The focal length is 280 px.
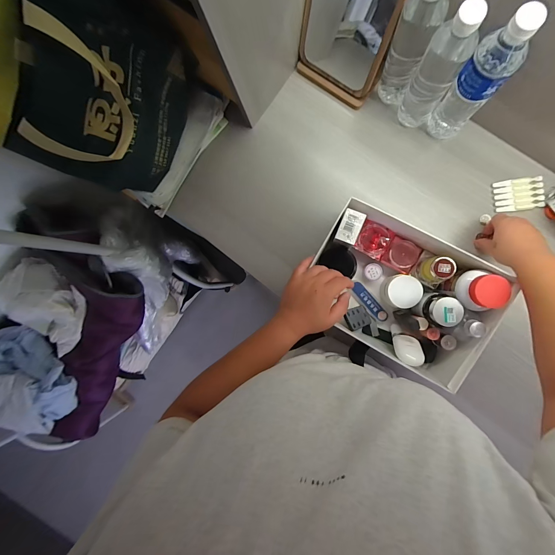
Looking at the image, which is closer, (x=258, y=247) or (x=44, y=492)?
(x=258, y=247)

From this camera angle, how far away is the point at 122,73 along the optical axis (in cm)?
46.3

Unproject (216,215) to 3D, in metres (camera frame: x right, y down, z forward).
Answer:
(-0.132, -0.133, 0.596)

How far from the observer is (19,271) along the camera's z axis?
0.771 metres

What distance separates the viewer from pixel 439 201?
1.804 feet

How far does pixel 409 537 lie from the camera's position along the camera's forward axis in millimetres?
180

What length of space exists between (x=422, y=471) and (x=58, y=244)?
2.554ft

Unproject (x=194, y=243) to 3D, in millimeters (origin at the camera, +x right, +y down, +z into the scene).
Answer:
(-314, -129, 1049)

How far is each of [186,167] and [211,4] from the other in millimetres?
312

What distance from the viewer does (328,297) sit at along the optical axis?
17.09 inches

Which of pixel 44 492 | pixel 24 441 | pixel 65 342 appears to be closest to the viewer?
pixel 65 342

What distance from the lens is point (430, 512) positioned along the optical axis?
0.193m

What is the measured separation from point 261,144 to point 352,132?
0.190 metres

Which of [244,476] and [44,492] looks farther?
[44,492]

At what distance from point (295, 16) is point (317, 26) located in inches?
3.27

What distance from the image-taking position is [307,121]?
58.1 centimetres

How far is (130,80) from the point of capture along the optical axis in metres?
0.464

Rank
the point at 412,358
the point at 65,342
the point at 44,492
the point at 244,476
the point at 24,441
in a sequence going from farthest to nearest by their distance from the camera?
the point at 44,492 → the point at 24,441 → the point at 65,342 → the point at 412,358 → the point at 244,476

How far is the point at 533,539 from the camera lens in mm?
181

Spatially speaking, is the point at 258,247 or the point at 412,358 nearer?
the point at 412,358

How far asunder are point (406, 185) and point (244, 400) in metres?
0.510

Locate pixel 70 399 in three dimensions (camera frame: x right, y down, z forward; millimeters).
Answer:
(-654, 385, 873)

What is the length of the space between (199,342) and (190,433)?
1.410 meters
